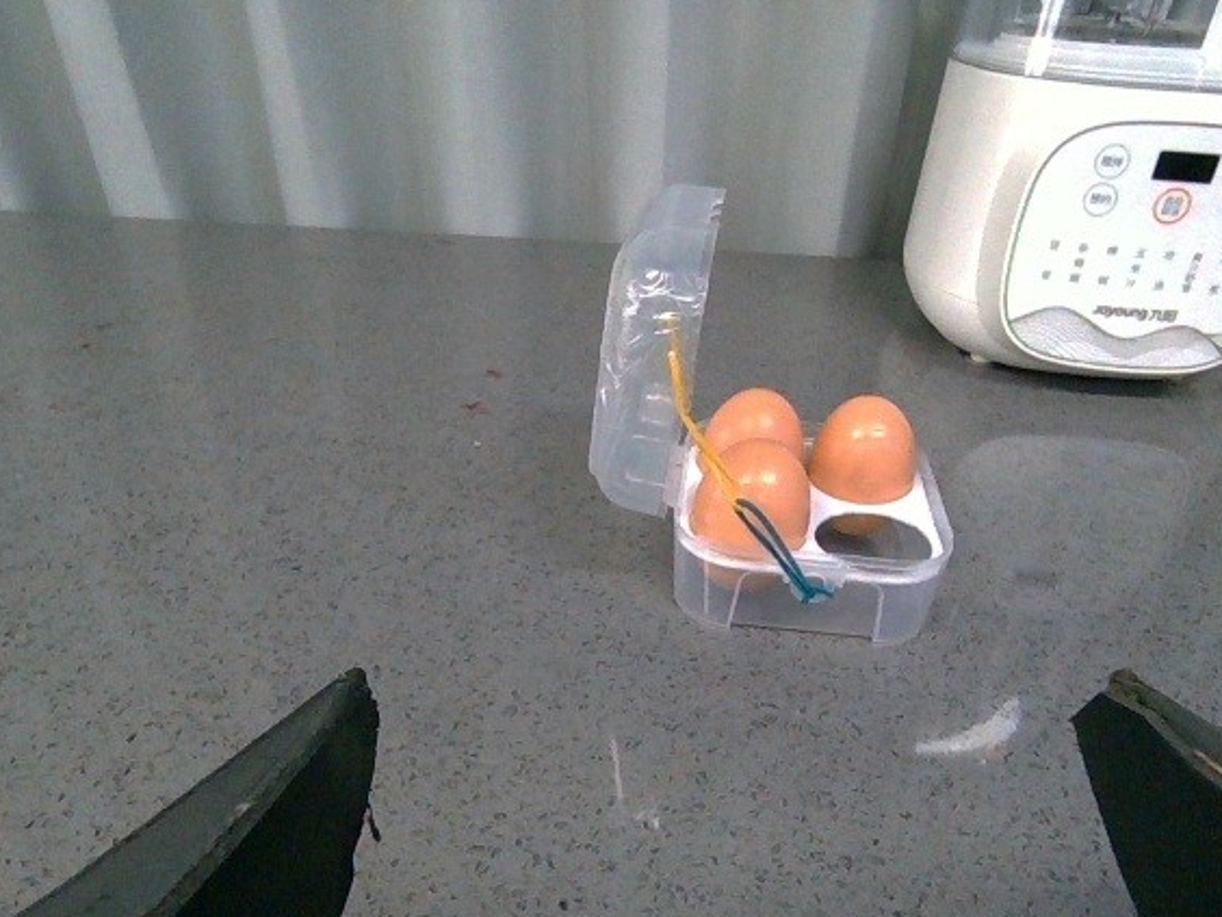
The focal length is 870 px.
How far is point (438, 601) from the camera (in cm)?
32.1
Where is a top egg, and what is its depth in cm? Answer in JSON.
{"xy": [761, 410], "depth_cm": 33.8}
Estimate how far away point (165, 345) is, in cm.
51.8
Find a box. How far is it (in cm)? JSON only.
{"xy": [880, 577], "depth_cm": 29.2}
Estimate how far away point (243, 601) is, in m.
0.32
